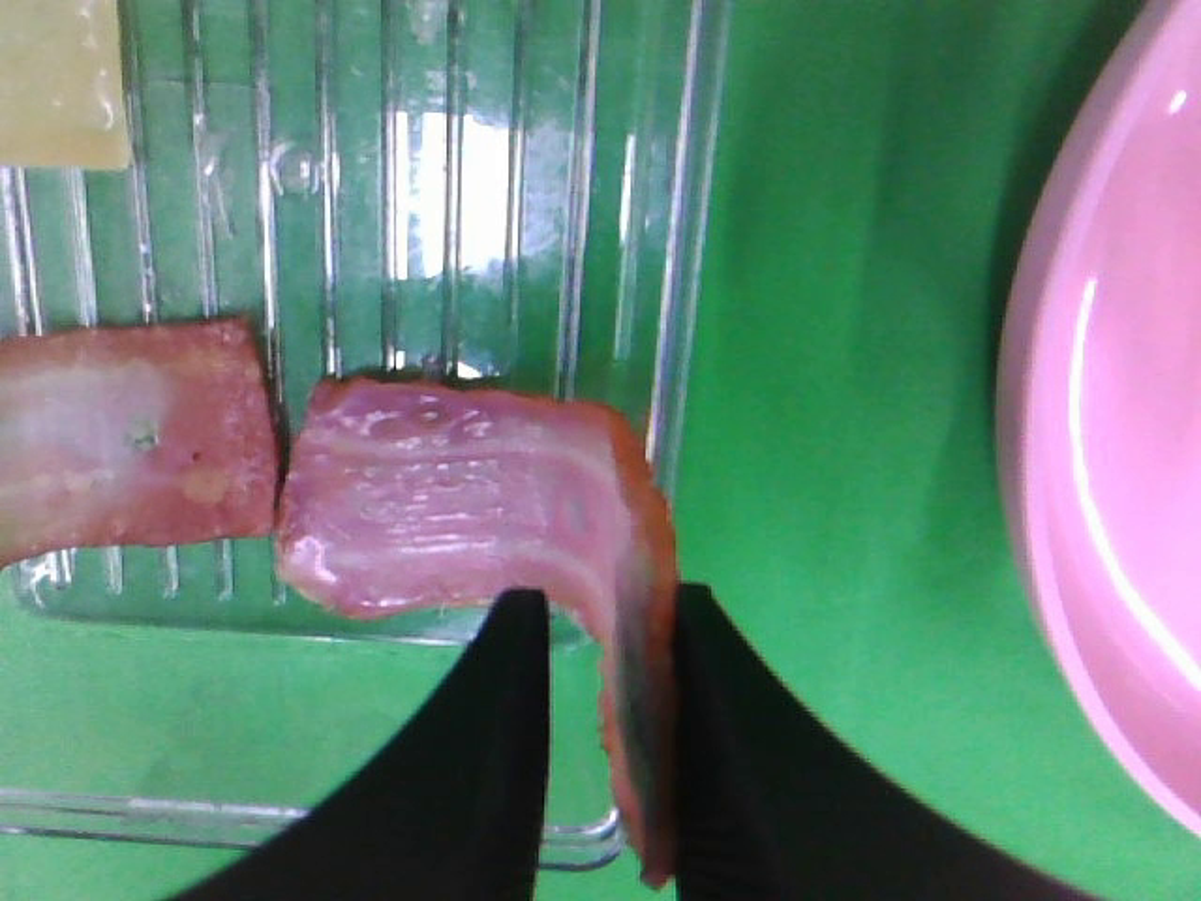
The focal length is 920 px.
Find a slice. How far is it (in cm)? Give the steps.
Location: (136, 430)
Opposite edges: (118, 329), (143, 543)
Size in the image = √((143 - 118)² + (543 - 329)²) = 215 px
Actual size ≈ 4.2 cm
Distance from the camera = focal length × actual size / size in the image = 920 × 4.2 / 215 = 18.0 cm
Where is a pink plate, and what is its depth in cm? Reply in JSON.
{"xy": [1098, 404], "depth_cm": 17.1}
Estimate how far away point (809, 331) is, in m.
0.174
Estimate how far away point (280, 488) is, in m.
0.179
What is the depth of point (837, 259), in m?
0.170
